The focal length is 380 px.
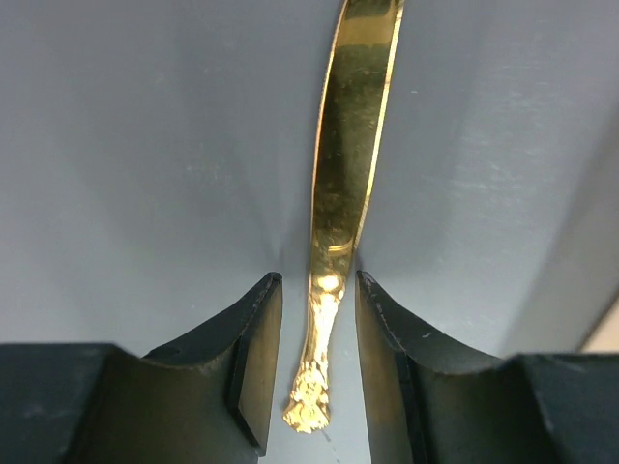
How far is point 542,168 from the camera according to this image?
120 mm

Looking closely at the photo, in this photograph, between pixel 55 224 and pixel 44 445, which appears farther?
pixel 55 224

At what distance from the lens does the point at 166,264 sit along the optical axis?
6.11 inches

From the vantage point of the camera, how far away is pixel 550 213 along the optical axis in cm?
12.9

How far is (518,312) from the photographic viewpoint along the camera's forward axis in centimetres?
15.7

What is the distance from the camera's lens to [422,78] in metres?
0.11

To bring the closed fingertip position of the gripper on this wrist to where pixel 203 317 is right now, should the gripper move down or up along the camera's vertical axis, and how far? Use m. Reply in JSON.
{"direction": "down", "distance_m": 0.020}

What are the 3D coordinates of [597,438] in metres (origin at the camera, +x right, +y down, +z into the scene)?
(0.022, 0.016, 0.029)

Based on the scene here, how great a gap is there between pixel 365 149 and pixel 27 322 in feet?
0.60

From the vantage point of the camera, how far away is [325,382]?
0.614 feet

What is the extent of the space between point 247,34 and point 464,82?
0.206ft

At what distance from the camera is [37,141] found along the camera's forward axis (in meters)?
0.13

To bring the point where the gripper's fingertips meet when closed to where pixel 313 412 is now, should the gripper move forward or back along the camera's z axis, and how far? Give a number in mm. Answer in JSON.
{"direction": "forward", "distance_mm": 51}

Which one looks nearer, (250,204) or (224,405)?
(224,405)

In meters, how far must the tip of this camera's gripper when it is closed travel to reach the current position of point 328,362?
0.06

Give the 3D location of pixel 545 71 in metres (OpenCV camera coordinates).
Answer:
(0.064, -0.045, 0.104)

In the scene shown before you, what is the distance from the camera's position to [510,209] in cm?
13.0

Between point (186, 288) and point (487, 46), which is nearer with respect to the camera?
point (487, 46)

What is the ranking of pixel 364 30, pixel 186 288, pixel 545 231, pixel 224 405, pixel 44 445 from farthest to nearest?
1. pixel 186 288
2. pixel 545 231
3. pixel 364 30
4. pixel 224 405
5. pixel 44 445

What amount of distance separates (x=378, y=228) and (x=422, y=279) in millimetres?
31

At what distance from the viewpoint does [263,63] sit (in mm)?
108

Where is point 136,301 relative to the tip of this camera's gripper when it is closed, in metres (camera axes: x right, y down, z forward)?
(-0.081, 0.012, 0.020)

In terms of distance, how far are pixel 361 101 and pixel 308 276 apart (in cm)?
7.3

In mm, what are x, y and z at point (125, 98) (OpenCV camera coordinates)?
(-59, -42, 116)

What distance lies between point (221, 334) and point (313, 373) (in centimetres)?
11.0

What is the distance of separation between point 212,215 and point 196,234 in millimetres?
12

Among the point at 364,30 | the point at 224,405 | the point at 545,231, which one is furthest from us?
the point at 545,231
